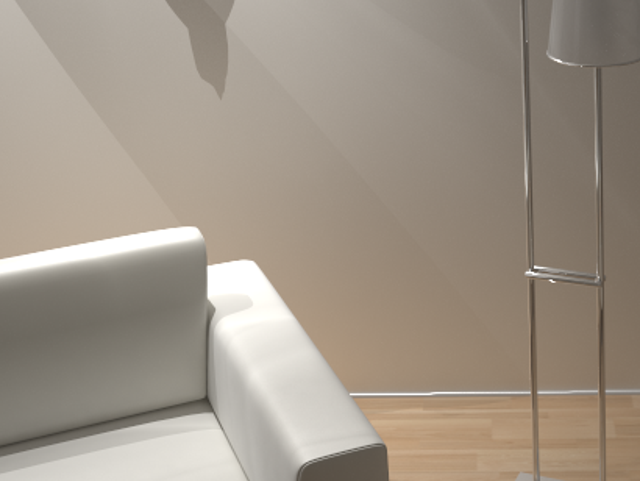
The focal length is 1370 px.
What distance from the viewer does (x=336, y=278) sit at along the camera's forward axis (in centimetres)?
365

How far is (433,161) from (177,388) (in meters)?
0.92

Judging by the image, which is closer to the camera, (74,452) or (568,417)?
(74,452)

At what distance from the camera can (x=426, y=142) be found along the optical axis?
3.47m

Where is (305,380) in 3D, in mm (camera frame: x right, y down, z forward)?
(-26, 262, 2694)

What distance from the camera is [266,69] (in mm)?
3442

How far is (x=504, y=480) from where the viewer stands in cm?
337

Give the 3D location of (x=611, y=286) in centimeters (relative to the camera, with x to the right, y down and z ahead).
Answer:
(76, 12, 357)

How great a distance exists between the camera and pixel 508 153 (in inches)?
136

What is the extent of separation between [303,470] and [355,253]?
1233 mm

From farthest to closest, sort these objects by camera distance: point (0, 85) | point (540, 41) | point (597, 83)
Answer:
1. point (0, 85)
2. point (540, 41)
3. point (597, 83)

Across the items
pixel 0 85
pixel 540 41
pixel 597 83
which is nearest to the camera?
pixel 597 83

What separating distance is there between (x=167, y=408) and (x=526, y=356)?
1.09 metres

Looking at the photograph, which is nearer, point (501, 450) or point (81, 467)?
point (81, 467)

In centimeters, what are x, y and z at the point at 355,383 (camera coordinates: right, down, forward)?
(10, 38, 377)

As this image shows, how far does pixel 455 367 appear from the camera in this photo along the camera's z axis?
12.2 ft

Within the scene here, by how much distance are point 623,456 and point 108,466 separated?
1.31m

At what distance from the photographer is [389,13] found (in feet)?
11.0

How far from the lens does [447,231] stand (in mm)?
3561

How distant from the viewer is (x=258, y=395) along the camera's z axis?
2679 mm

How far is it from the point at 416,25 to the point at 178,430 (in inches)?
44.6

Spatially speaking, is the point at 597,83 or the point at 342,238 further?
the point at 342,238

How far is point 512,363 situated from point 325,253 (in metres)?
0.58
